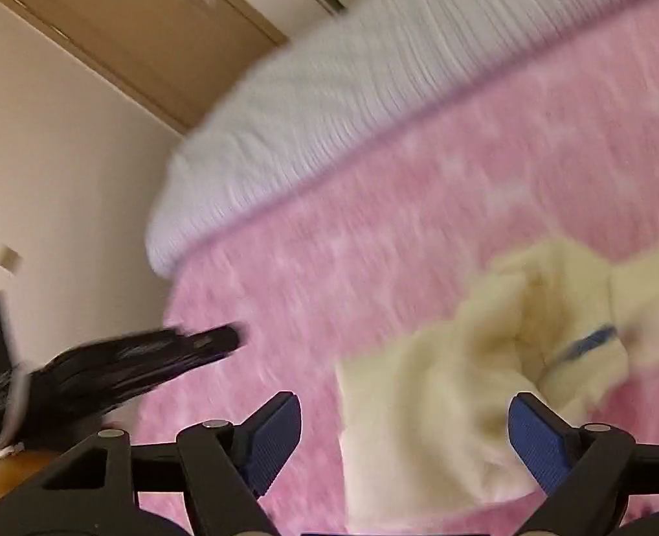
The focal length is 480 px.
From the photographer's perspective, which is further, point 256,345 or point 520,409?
point 256,345

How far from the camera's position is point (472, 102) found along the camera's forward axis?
85.4 centimetres

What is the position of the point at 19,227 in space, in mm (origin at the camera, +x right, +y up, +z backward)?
(-1389, 191, -1813)

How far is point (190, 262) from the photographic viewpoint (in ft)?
4.69

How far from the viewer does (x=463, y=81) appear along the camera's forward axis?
0.86 meters

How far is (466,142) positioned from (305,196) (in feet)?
1.42

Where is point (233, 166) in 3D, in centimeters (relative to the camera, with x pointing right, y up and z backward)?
(-25.4, 26.4, -122.1)

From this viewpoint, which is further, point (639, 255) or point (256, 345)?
point (256, 345)

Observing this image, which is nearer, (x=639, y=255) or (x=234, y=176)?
(x=639, y=255)

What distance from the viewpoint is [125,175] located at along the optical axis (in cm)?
235.5

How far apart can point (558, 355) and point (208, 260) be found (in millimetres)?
1055

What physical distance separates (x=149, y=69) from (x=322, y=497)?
8.217 feet

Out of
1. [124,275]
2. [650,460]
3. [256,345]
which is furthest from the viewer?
[124,275]

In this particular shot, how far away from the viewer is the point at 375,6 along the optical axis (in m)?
1.08

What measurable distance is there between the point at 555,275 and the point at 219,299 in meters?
0.84

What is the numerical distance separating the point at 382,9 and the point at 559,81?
51.5cm

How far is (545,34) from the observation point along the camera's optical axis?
0.76 metres

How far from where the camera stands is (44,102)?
207.4cm

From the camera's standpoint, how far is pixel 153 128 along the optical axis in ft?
8.55

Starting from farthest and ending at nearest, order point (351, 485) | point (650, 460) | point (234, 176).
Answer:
1. point (234, 176)
2. point (351, 485)
3. point (650, 460)

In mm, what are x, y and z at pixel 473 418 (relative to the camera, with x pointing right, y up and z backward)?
(145, -154, -460)

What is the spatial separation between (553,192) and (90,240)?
206.1cm

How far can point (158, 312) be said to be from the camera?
2243mm
